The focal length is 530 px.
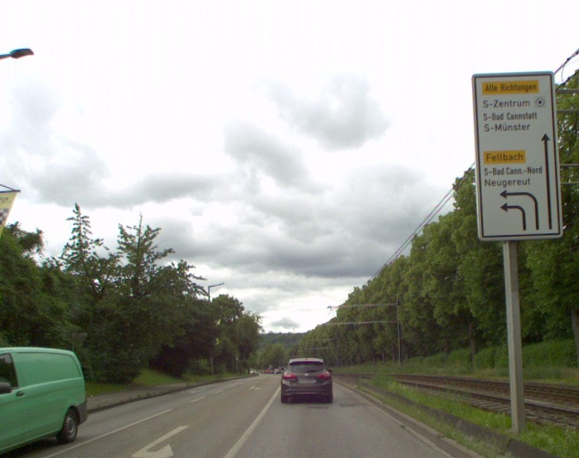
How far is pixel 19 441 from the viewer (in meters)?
8.02

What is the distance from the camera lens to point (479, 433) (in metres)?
7.60

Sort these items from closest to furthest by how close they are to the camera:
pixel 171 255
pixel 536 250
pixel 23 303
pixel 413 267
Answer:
pixel 23 303, pixel 536 250, pixel 171 255, pixel 413 267

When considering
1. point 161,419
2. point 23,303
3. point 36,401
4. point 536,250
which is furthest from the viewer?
point 536,250

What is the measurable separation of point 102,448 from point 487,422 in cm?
663

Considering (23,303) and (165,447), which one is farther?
(23,303)

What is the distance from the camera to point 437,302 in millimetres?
42453

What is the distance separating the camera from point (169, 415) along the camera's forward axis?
14.1 meters

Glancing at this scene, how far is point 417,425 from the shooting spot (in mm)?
10081

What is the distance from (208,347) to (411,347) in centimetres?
2759

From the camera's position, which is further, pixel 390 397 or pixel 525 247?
pixel 525 247

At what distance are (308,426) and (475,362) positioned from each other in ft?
106

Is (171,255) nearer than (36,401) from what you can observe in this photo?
No

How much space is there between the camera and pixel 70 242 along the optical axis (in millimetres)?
32970

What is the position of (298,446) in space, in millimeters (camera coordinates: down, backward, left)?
(3519, -8231, -145)

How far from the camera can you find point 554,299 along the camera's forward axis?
2495 centimetres

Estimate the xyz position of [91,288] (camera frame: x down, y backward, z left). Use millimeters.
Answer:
(3751, -33383, 12352)

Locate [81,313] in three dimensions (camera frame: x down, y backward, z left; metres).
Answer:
(4.46, -28.17, 11.05)

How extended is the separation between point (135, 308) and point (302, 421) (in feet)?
69.0

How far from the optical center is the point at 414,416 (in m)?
11.1

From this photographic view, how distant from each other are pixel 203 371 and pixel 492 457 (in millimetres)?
56647

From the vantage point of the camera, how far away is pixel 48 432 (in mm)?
9020

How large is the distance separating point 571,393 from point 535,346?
13.0 m
